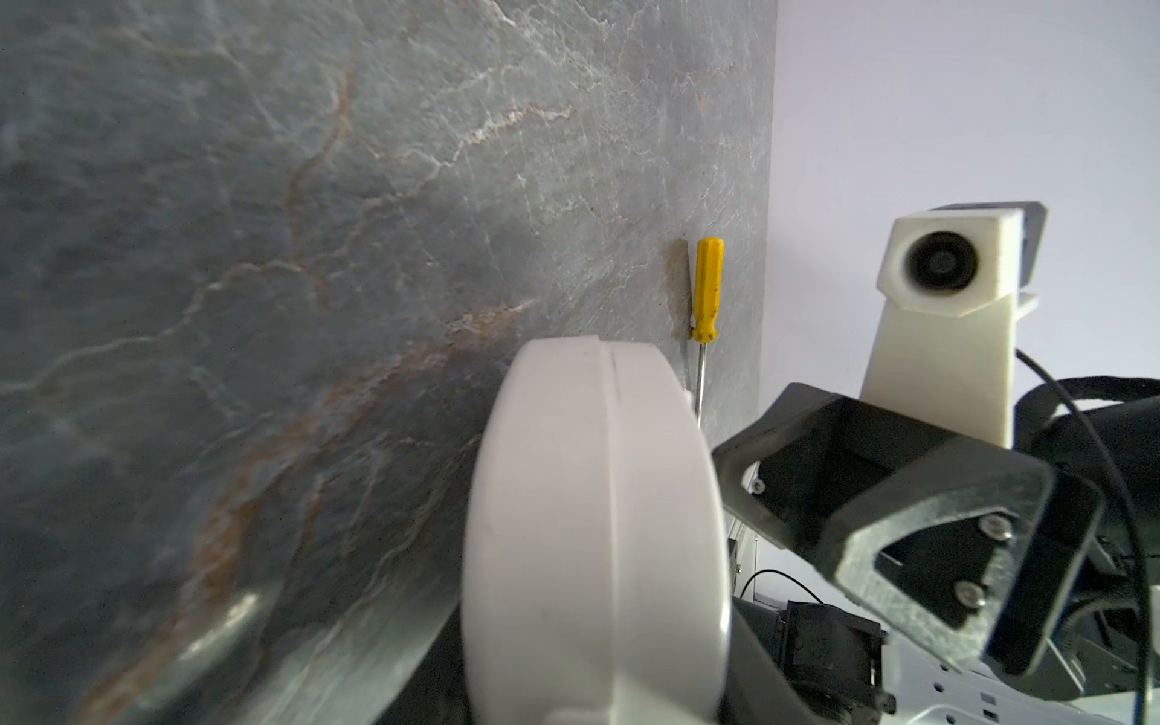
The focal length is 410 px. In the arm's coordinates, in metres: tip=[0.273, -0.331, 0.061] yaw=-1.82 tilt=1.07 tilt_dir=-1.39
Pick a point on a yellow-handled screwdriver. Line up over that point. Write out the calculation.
Yellow-handled screwdriver: pixel (710, 248)
Spot straight below the gripper: (453, 535)
Gap right in the picture ≈ 0.198 m
Gap up in the picture ≈ 0.100 m
Picture right, in the arm's axes = (cos(yaw), sin(yaw)) = (cos(-1.82), sin(-1.82)) = (-0.247, -0.969)
Picture up, in the arm's axes = (-sin(yaw), cos(yaw)) = (0.969, -0.247)
Move = gap right × picture right + gap up × picture up = 0.198 × (-0.247, -0.969) + 0.100 × (0.969, -0.247) = (0.048, -0.217) m
New position = tip + move = (0.273, -0.331) + (0.048, -0.217) = (0.321, -0.548) m
Distance to move = √(0.048² + (-0.217)²) = 0.222 m
Already lined up (within 0.02 m)? 0.222 ≥ 0.02, so no
